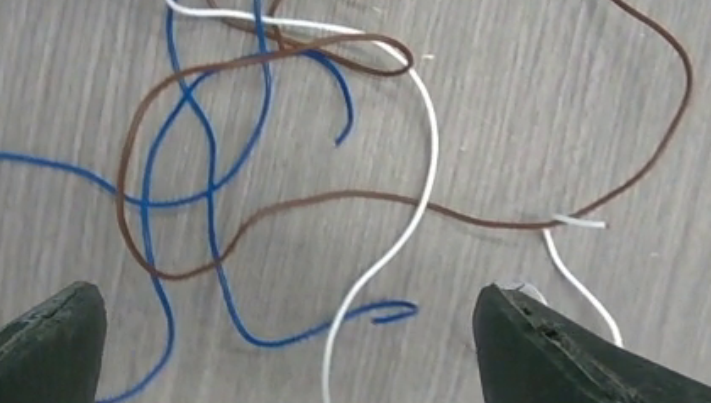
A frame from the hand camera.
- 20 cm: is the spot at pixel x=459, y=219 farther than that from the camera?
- Yep
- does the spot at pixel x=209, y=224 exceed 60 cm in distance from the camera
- Nope
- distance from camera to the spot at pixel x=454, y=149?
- Close to 25.1 cm.
